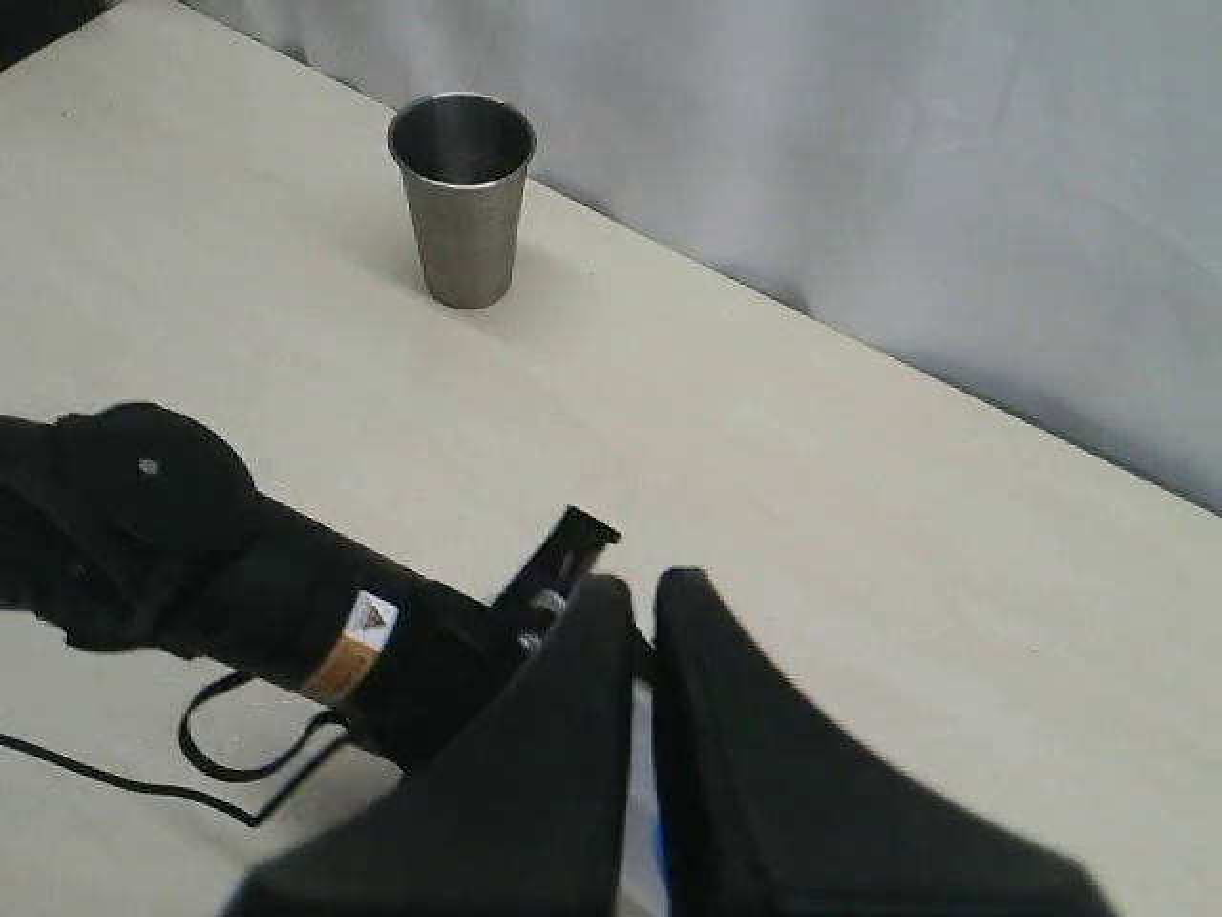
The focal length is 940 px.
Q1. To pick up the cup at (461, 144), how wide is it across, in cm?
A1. Roughly 7.7 cm.

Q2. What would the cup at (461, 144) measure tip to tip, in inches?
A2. Roughly 5.5 in.

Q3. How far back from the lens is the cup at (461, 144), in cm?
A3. Roughly 64.8 cm.

